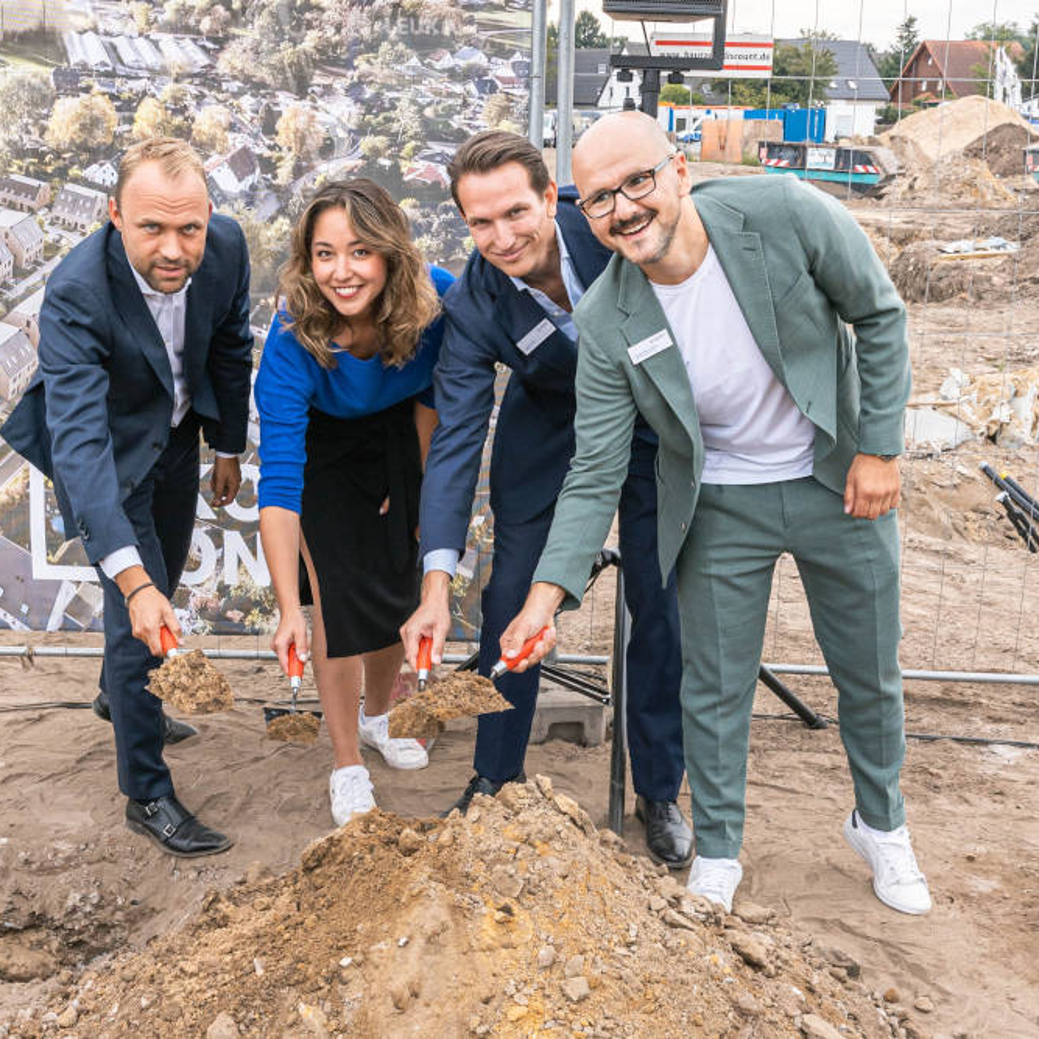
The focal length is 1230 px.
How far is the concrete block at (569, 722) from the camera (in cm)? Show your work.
Edges: (534, 718), (607, 718)
Real size: about 25.7 cm
Size in the image = 607 - 534 = 73 px
Depth = focal length * real size / size in the image = 1230 * 25.7 / 73 = 433.0 cm
